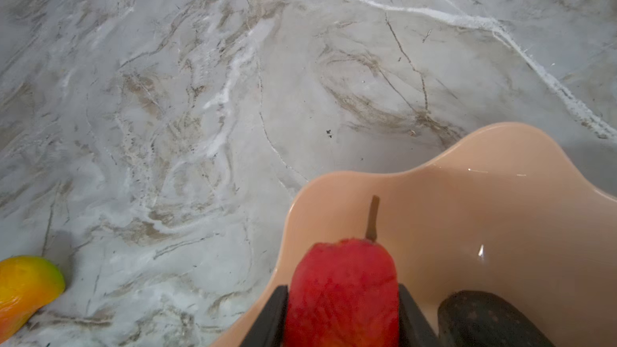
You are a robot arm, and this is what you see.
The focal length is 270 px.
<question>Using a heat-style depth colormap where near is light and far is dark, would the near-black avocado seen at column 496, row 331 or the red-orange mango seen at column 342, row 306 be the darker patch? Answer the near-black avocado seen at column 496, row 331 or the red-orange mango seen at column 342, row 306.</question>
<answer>the near-black avocado</answer>
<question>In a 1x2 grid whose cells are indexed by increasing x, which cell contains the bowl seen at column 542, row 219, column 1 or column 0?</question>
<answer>column 1</answer>
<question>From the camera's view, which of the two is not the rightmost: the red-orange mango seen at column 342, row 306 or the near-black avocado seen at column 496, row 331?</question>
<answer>the red-orange mango</answer>
